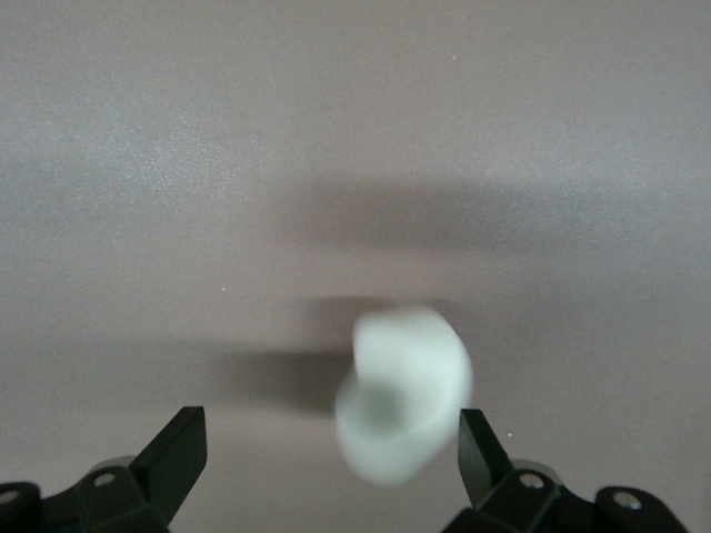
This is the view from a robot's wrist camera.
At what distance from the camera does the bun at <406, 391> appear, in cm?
Maybe 21.8 cm.
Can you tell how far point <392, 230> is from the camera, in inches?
The camera is 7.9 in from point <392, 230>.
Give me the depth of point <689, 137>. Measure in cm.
Somewhere near 20.7 cm.
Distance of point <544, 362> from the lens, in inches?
Roughly 8.7 in.
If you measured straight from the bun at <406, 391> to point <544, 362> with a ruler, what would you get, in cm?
About 7.4 cm, straight-line.
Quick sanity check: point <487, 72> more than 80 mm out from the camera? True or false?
True
